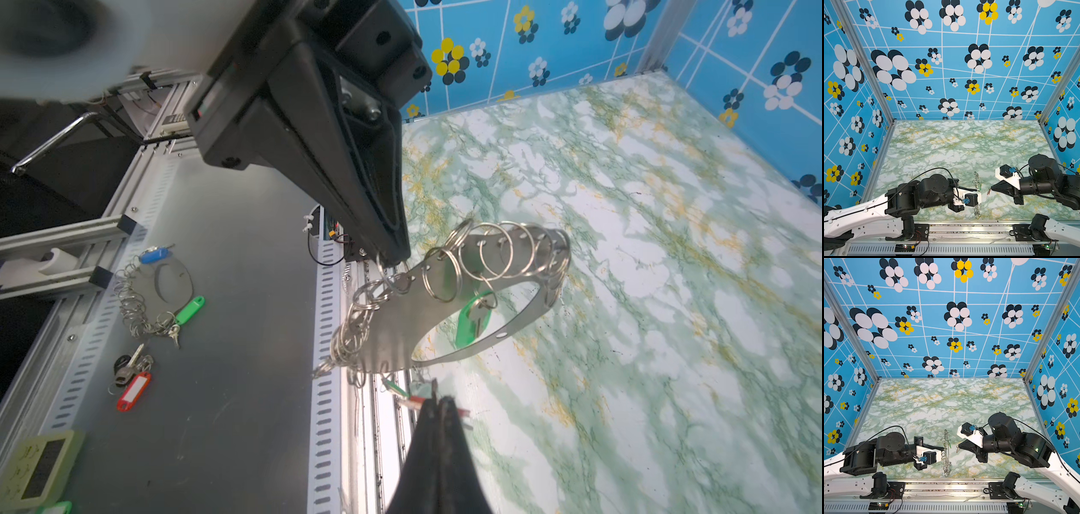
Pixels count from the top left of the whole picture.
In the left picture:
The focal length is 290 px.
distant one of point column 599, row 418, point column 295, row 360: point column 295, row 360
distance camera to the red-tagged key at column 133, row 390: 0.404 m
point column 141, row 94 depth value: 0.886 m
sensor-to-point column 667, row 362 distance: 0.378 m
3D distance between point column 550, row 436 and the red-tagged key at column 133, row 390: 0.564 m
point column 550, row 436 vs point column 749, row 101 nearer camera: point column 550, row 436
